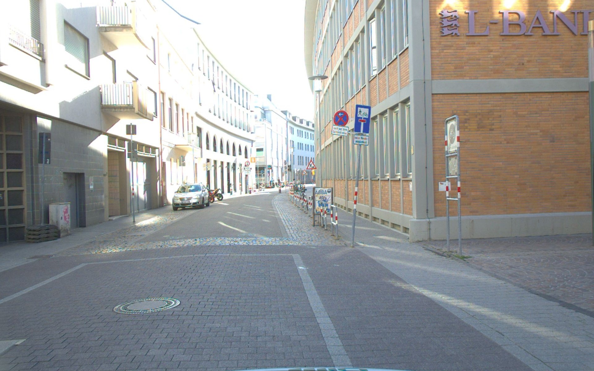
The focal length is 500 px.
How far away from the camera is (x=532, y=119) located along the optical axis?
40.9ft

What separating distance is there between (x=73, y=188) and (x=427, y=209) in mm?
12929

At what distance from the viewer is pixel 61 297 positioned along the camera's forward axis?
6985 mm

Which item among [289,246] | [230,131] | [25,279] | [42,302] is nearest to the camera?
[42,302]

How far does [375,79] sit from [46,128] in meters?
10.4

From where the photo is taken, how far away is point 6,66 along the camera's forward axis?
1221cm

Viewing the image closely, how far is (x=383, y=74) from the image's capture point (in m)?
15.5

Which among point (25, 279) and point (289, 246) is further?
point (289, 246)

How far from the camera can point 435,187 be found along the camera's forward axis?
1219 centimetres

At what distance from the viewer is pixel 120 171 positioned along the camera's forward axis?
943 inches

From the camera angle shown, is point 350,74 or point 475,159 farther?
point 350,74

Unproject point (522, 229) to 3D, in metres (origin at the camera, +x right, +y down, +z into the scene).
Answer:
(5.39, 1.10, 12.20)

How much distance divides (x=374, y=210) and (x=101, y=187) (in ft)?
36.4

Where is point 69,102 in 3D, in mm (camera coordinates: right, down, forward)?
(-7837, -2572, 16831)

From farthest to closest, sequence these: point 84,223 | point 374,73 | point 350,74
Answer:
point 350,74 → point 84,223 → point 374,73

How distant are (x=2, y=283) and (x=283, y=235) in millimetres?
7232

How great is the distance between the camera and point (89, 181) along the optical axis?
1884 cm

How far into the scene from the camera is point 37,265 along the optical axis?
417 inches

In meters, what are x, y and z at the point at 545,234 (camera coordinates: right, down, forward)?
(5.99, 1.21, 12.27)

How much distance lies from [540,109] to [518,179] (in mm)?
1763

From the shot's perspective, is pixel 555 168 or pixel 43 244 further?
pixel 43 244

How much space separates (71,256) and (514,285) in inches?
378

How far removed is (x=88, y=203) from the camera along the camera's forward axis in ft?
61.5
